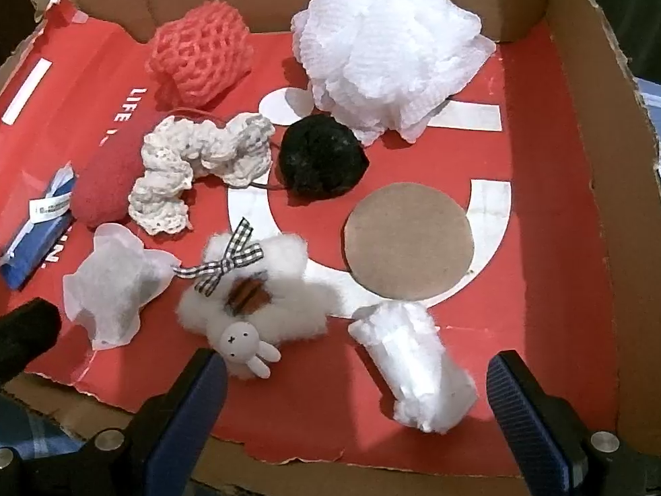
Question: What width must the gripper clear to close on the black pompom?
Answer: The black pompom is approximately 37 millimeters in width.

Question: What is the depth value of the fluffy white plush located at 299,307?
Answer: The range from the camera to the fluffy white plush located at 299,307 is 160 millimeters.

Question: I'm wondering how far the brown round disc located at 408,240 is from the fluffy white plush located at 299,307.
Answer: The Euclidean distance from the fluffy white plush located at 299,307 to the brown round disc located at 408,240 measures 53 millimeters.

